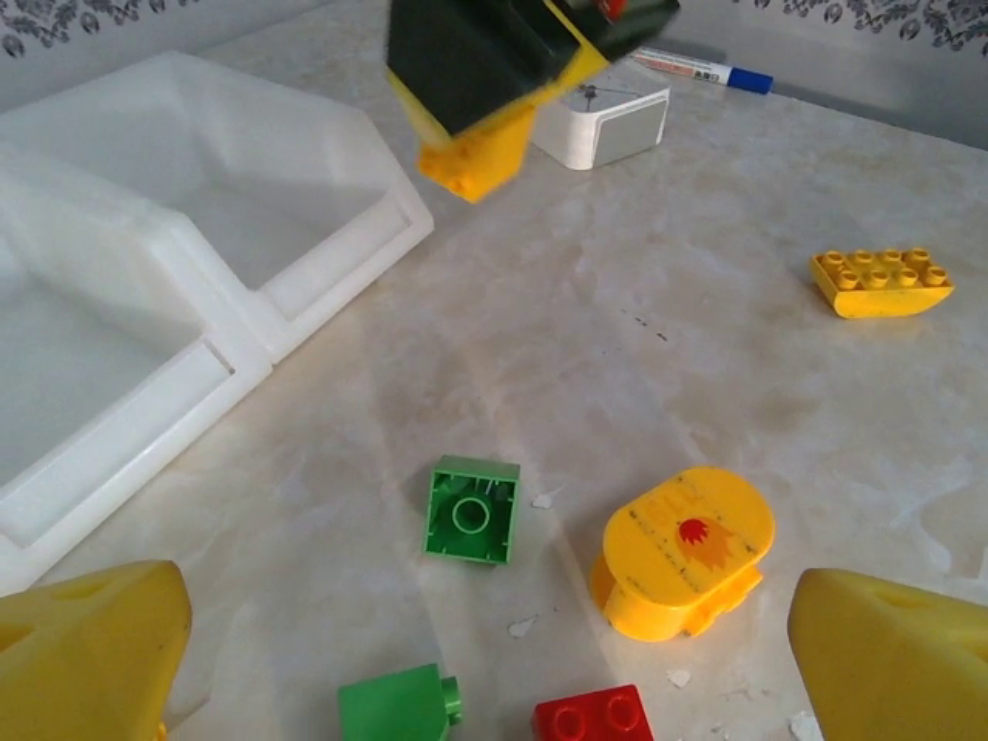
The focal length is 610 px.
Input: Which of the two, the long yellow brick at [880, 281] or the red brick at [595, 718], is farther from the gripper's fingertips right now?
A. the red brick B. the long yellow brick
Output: B.
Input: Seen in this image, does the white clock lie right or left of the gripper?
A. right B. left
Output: A.
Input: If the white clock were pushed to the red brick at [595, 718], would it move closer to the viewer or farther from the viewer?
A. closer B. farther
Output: A.
